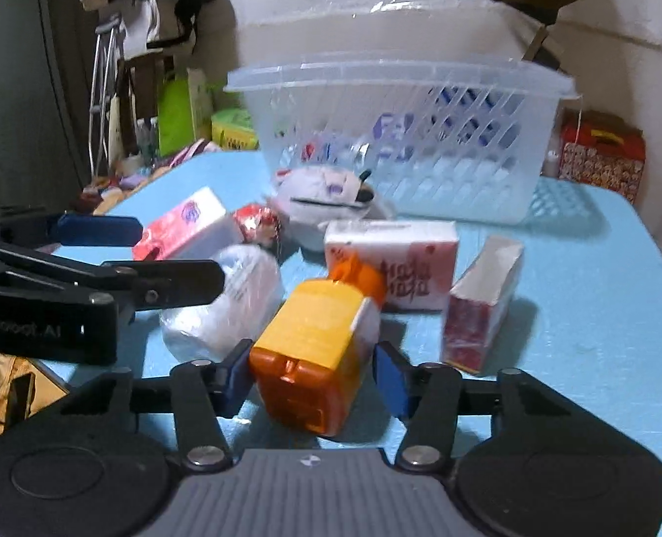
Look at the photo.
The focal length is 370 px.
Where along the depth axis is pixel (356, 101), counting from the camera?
Approx. 24.5 centimetres
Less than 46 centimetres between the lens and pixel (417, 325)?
Yes
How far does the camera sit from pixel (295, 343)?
Approx. 12.4 centimetres
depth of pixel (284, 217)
Approx. 24.0 centimetres
